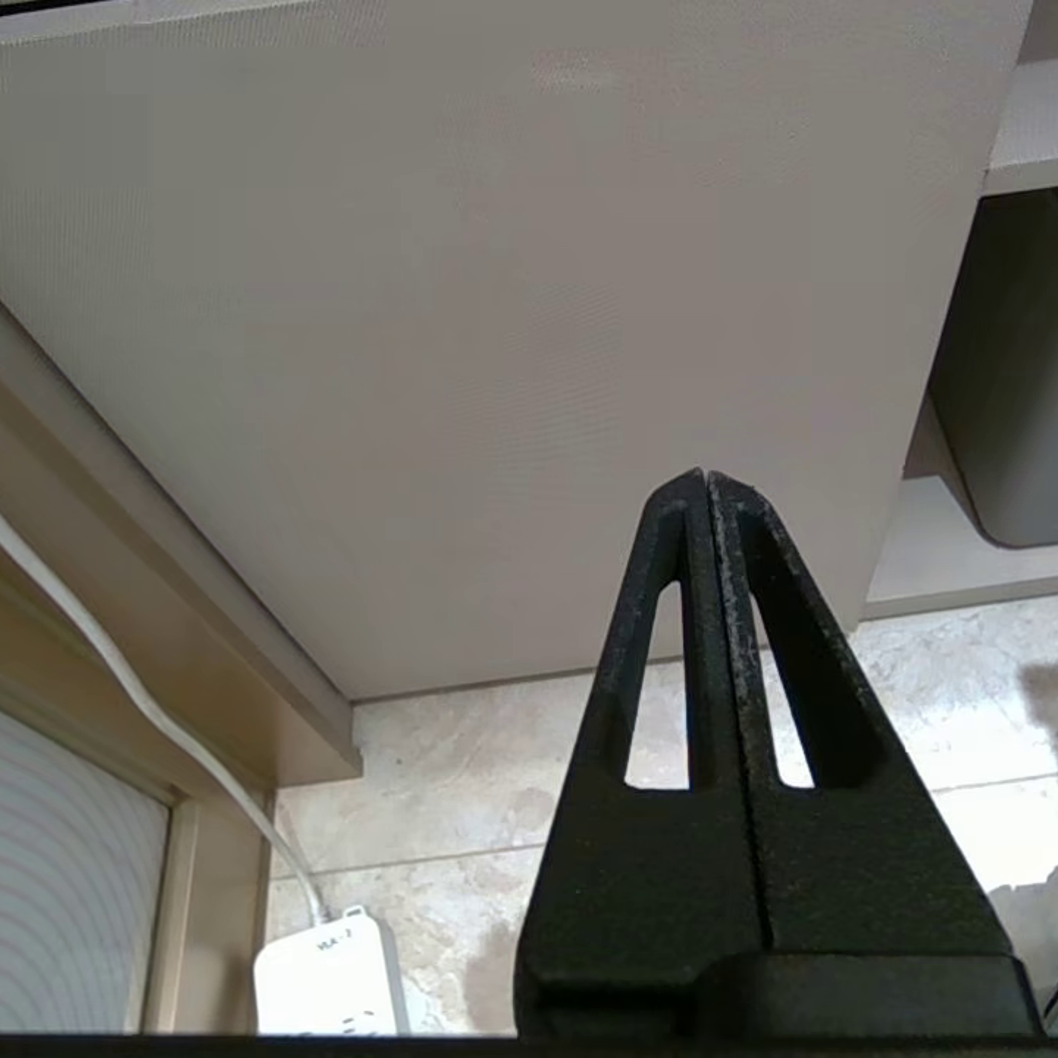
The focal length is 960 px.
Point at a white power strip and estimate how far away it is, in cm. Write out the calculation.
Location: (325, 967)
Endpoints: (254, 981), (398, 968)
Span in pixels = √((398 - 254)² + (981 - 968)²) = 145 px
Physical span ≈ 10.6 cm
Depth = focal length × physical span / span in pixels = 960 × 10.6 / 145 = 70.2 cm
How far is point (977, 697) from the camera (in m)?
0.751
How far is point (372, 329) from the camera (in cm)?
42.2
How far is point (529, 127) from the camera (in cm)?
34.6
